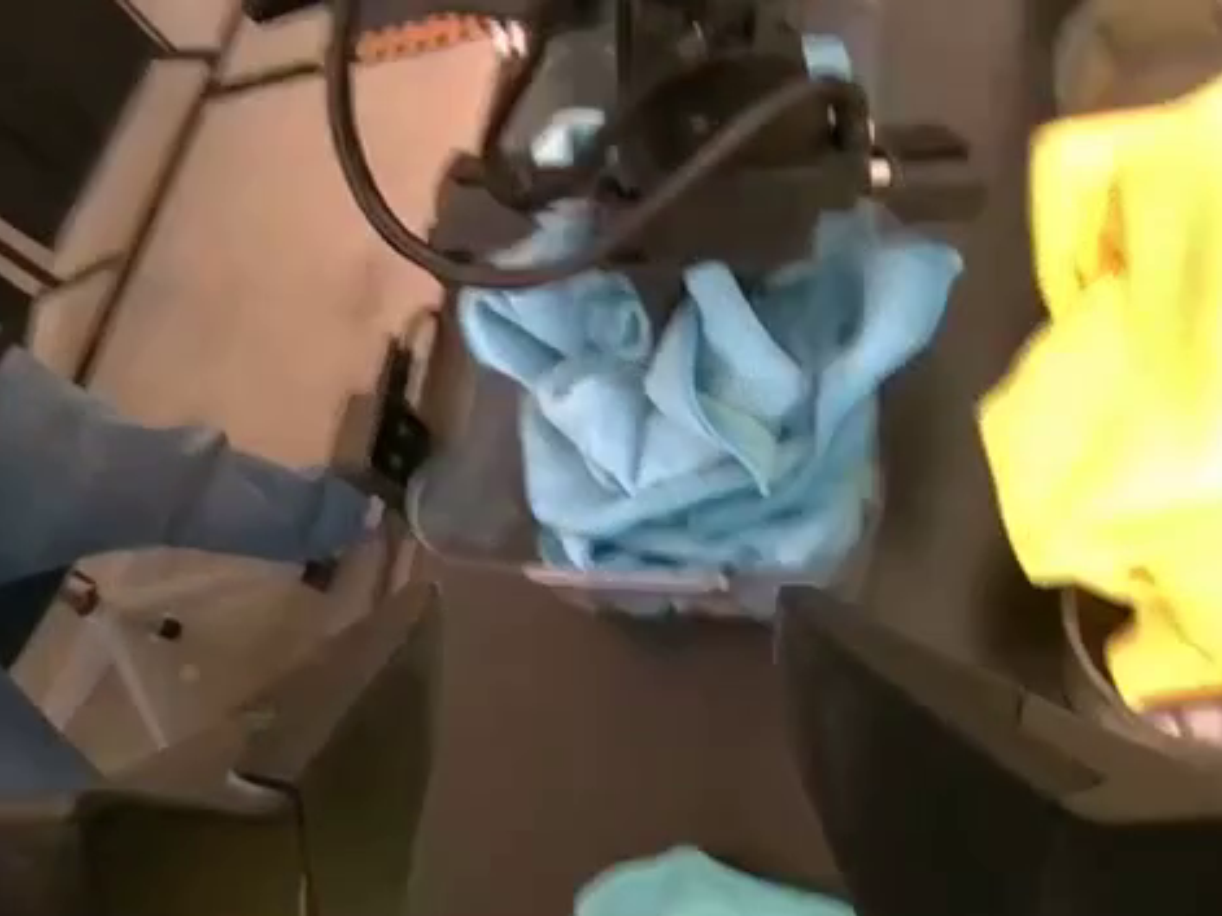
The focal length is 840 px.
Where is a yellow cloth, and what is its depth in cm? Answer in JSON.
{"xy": [1174, 406], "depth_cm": 20.4}
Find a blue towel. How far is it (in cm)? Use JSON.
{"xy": [673, 893], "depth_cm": 28.4}
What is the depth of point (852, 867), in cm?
8.5
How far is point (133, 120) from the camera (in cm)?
246.0
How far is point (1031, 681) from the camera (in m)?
0.309
